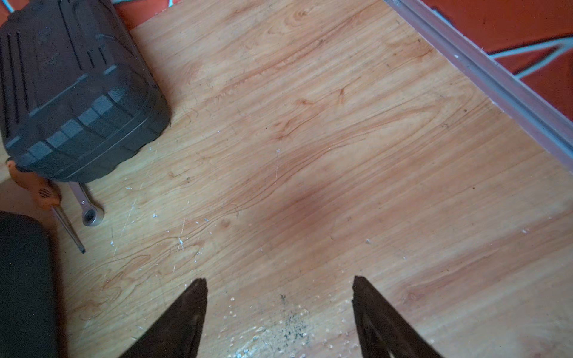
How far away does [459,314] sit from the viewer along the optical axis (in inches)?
5.45

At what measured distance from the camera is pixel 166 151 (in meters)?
0.230

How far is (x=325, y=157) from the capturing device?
0.629 feet

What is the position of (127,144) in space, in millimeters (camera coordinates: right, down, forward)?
(-164, -30, 216)

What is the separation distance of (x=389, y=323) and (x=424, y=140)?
162mm

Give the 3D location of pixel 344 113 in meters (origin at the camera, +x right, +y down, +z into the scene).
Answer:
(0.065, -0.058, 0.202)

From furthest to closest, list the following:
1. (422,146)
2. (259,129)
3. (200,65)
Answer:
1. (200,65)
2. (259,129)
3. (422,146)

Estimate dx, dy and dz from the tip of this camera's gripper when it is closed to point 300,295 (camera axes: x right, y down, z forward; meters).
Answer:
(0.015, 0.039, 0.065)

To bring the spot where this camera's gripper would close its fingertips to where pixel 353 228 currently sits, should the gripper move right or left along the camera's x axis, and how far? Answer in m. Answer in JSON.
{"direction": "right", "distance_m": 0.060}

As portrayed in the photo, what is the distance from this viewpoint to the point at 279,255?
0.567 ft

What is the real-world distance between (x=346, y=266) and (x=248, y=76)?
8.49 inches

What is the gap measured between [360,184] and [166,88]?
26.1 cm

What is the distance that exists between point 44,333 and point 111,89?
0.672 ft

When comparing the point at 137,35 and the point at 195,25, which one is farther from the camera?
the point at 137,35

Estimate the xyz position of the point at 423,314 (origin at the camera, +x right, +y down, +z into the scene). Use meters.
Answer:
(0.101, 0.093, 0.142)

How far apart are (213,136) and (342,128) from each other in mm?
138

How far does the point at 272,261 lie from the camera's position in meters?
0.172

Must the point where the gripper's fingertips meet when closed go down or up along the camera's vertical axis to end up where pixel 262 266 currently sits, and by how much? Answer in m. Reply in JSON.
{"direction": "down", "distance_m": 0.023}

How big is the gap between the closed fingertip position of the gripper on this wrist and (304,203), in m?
0.093

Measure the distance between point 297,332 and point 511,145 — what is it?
8.77 inches

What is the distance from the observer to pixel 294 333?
15.3cm

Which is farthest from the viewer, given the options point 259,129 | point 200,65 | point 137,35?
point 137,35

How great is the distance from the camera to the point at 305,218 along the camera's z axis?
0.178 meters

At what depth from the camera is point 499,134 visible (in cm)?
16.9

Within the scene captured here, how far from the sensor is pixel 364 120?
7.70 inches

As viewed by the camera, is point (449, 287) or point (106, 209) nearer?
point (449, 287)

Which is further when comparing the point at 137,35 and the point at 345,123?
the point at 137,35
